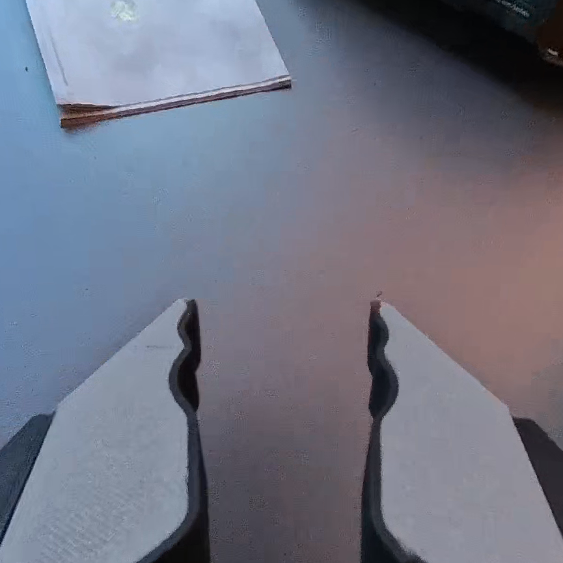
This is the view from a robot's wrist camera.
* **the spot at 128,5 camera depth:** 10.3 inches
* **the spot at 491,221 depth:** 8.6 inches
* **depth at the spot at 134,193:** 8.3 inches
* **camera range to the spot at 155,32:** 10.0 inches
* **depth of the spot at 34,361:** 6.6 inches
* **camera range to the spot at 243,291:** 7.5 inches
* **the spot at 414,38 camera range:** 10.9 inches
